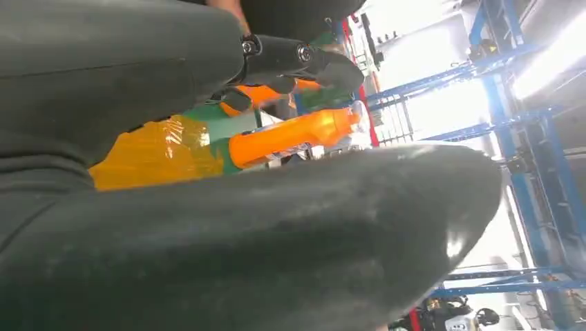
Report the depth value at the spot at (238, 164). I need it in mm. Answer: 620 millimetres
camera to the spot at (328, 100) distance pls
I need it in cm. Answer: 226.0 centimetres
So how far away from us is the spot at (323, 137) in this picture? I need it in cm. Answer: 56.7 centimetres
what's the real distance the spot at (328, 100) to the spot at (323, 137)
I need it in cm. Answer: 176.4 centimetres
